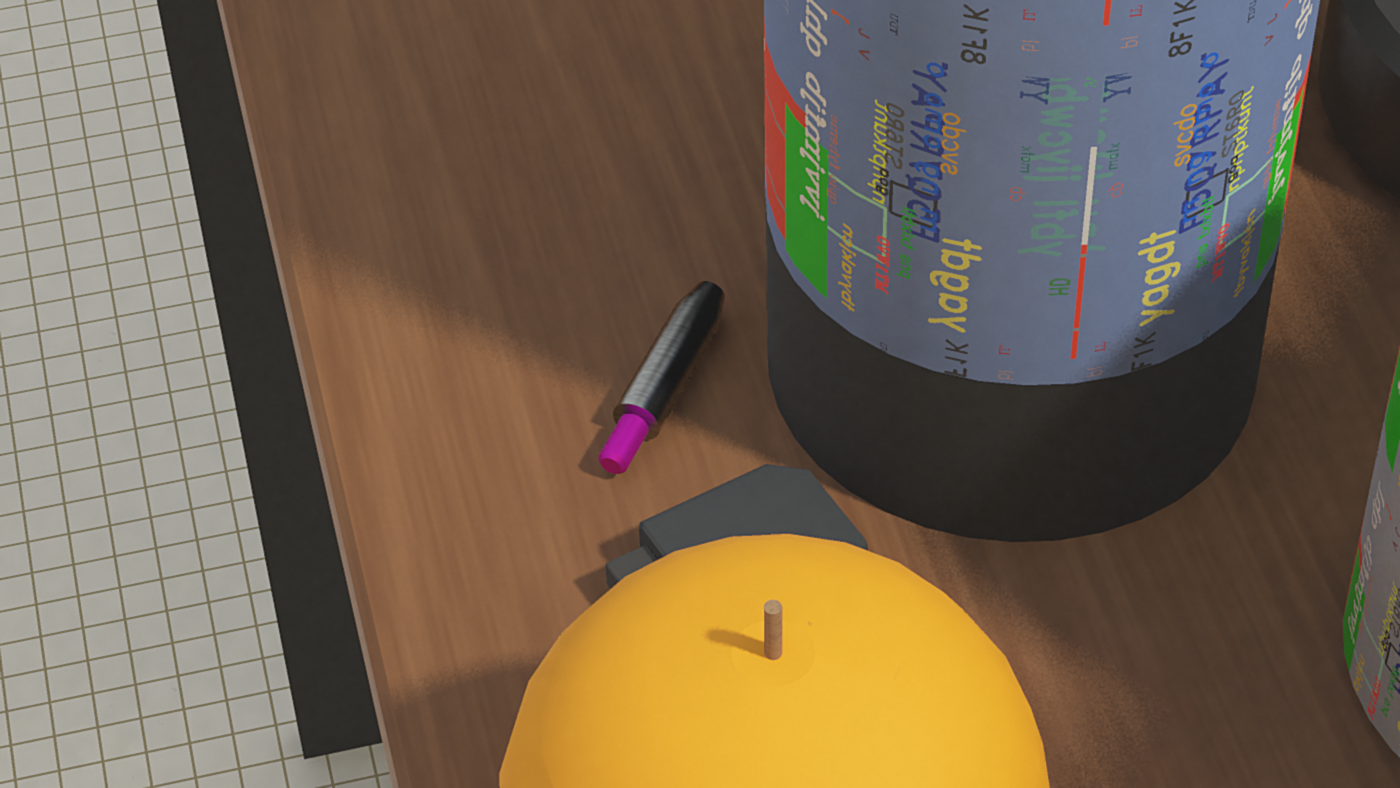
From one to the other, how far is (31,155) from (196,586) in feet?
1.174

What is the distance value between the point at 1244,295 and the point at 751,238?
108 millimetres

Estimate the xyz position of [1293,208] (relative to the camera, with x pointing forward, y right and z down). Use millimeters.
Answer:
(594, 111, -35)

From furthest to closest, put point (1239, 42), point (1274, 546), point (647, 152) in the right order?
1. point (647, 152)
2. point (1274, 546)
3. point (1239, 42)

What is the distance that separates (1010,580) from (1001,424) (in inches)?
1.23

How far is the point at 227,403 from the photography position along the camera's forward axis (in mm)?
1752

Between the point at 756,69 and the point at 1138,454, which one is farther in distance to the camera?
the point at 756,69

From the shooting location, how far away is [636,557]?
0.529m

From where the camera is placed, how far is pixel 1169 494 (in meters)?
0.543

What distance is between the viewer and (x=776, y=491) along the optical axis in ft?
1.754

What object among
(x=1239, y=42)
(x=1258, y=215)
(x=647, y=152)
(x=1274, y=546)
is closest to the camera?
(x=1239, y=42)

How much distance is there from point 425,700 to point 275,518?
94.3 centimetres

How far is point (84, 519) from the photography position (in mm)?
1698

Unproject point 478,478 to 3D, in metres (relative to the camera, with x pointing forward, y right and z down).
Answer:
(0.553, -0.039, 0.015)

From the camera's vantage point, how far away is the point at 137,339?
5.861 ft

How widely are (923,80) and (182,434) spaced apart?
1.309 m

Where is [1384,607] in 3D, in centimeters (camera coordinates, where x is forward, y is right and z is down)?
(49.0, 10.6, 3.3)

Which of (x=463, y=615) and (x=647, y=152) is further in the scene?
(x=647, y=152)

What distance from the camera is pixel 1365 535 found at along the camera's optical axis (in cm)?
49.8

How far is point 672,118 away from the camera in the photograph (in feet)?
2.015

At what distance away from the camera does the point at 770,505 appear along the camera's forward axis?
20.97 inches

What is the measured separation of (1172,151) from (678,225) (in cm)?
13.9

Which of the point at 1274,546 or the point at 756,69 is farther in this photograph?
the point at 756,69
